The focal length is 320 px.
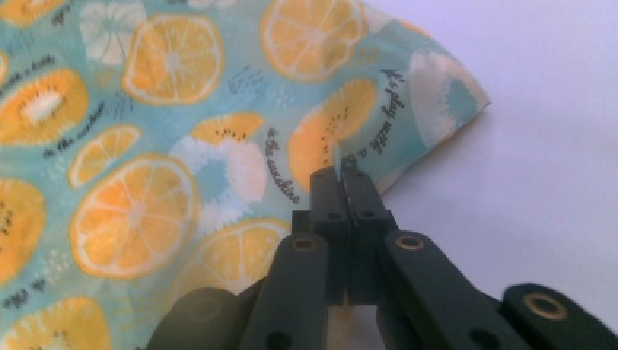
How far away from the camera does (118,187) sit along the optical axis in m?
0.100

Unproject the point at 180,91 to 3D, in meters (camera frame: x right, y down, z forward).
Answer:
(-0.052, -0.034, 0.128)

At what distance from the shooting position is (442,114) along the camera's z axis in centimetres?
10.2

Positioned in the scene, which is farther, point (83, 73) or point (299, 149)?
point (83, 73)

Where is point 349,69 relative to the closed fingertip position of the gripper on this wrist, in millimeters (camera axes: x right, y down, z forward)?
(6, -44, 1)

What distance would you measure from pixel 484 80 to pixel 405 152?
0.213 feet

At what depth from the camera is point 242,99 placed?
120 millimetres

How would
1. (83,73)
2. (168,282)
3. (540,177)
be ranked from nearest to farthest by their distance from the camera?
(168,282) → (540,177) → (83,73)

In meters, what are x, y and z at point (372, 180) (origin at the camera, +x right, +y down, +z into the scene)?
(0.020, 0.002, 0.098)

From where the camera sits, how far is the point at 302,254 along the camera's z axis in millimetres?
67

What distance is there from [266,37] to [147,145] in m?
0.064

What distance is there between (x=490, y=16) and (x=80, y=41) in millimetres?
203

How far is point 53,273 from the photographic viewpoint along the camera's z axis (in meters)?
0.090

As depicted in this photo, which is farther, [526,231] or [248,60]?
[248,60]

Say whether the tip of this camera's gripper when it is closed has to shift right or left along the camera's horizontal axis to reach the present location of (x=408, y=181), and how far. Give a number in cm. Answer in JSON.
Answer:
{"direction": "right", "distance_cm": 2.2}

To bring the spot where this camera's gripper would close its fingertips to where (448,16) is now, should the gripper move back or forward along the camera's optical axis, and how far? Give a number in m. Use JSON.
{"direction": "forward", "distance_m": 0.042}

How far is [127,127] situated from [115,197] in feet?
0.106

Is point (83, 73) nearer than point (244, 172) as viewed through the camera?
No

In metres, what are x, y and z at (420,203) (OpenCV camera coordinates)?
(0.039, 0.010, 0.112)

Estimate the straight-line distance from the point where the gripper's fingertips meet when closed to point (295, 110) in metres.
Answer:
0.033

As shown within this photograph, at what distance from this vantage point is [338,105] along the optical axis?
0.356 ft

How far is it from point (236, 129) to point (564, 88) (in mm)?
134

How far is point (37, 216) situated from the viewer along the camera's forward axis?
0.099 m

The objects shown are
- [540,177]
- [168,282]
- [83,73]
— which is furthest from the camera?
[83,73]

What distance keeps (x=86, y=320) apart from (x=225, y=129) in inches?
2.69

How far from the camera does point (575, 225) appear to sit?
10.5 centimetres

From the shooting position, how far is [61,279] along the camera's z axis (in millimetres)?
89
